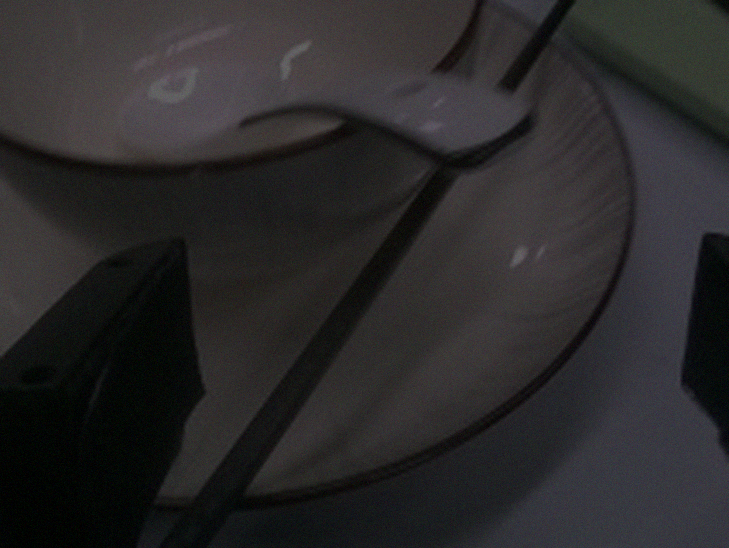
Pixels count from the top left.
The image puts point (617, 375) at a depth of 0.179 meters.
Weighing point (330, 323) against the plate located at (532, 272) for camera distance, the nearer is point (330, 323).
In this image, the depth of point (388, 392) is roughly 0.167 meters.
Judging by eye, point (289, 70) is 0.197 meters from the camera.
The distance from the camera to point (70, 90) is 0.184 meters.
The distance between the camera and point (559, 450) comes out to 0.168 meters.
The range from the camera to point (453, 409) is 0.154 meters.
